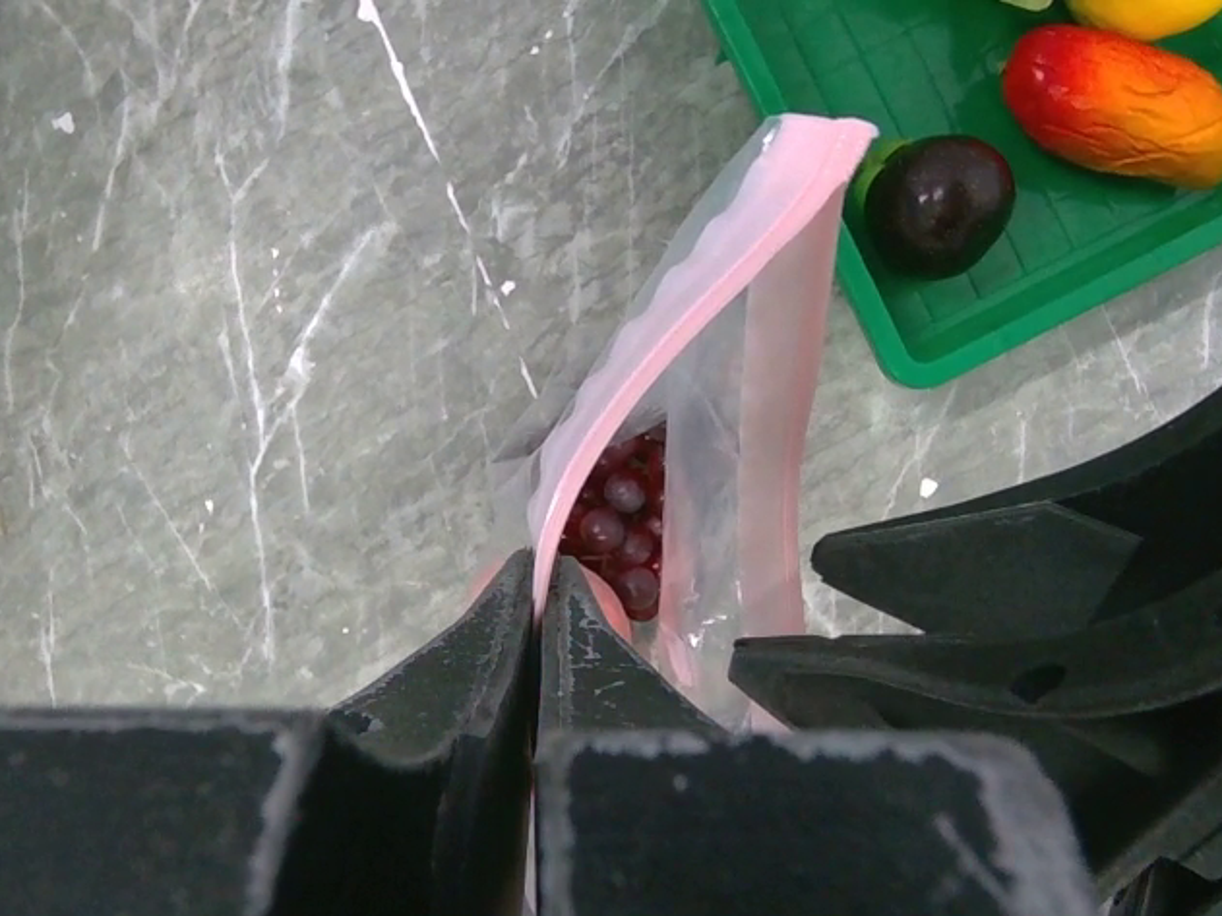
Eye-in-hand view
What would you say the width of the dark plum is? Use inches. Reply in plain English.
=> In reality, the dark plum is 2.4 in wide.
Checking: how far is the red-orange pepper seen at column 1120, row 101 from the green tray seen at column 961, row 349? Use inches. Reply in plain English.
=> Measured in 3D, the distance from the red-orange pepper to the green tray is 5.2 in.
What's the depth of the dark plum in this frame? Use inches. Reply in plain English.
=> The estimated depth of the dark plum from the camera is 14.4 in.
